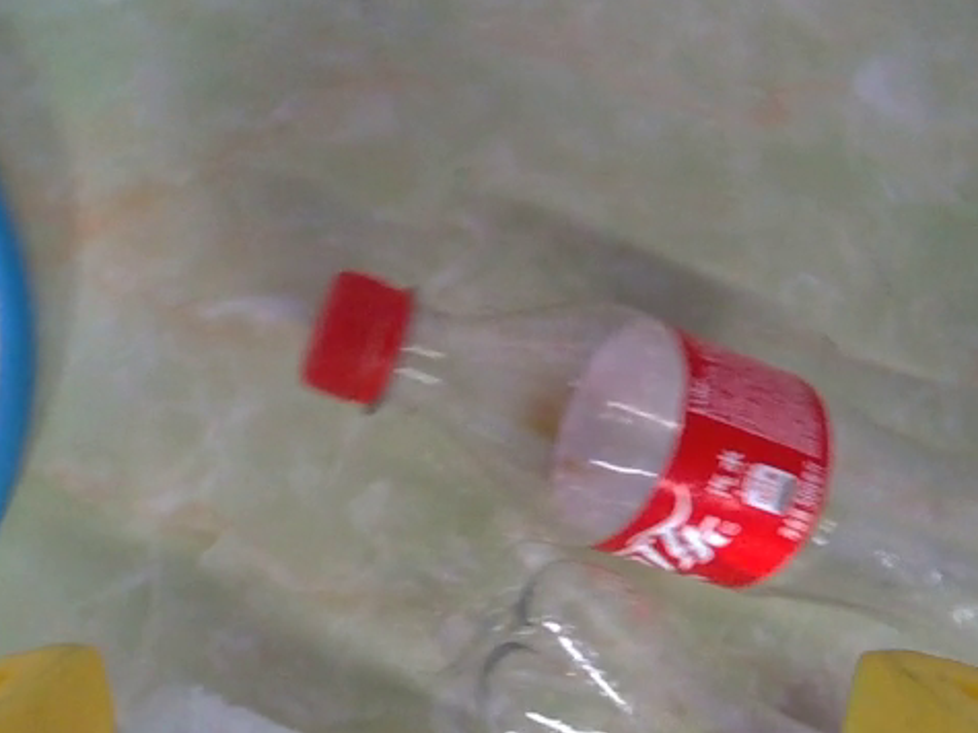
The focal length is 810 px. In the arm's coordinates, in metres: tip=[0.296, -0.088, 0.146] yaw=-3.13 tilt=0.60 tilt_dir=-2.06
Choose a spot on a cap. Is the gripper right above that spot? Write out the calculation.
Cap: pixel (359, 330)
Spot straight below the gripper: (326, 497)
Gap right in the image ≈ 0.000 m
Gap up in the image ≈ 0.043 m
Image right, in the arm's axes = (cos(yaw), sin(yaw)) = (cos(-3.13), sin(-3.13)) = (-1.000, -0.012)
Image up, in the arm's axes = (-sin(yaw), cos(yaw)) = (0.012, -1.000)
Move = gap right × image right + gap up × image up = 0.000 × (-1.000, -0.012) + 0.043 × (0.012, -1.000) = (0.001, -0.043) m
Target = tip + move = (0.296, -0.088) + (0.001, -0.043) = (0.297, -0.131) m
Distance to move = √(0.001² + (-0.043)²) = 0.043 m
Lined up (within 0.02 m)? 0.043 ≥ 0.02, so no
